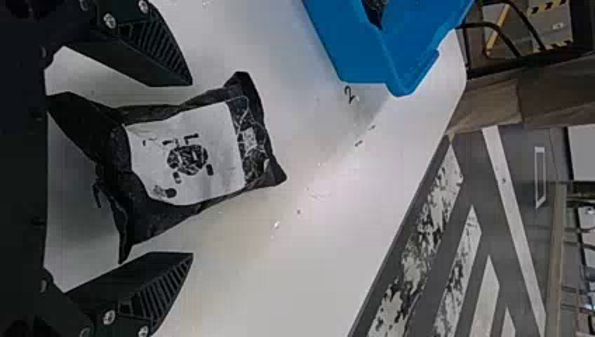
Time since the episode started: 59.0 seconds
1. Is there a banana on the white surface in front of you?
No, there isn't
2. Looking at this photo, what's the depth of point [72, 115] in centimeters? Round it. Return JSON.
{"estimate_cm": 16}
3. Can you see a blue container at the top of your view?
Yes, there is a blue container at the top of the view.
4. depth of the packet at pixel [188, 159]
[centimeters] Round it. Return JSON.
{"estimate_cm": 18}
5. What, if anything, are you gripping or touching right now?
Nothing clearly gripped
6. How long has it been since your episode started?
It has been 59.0 seconds since the episode started.
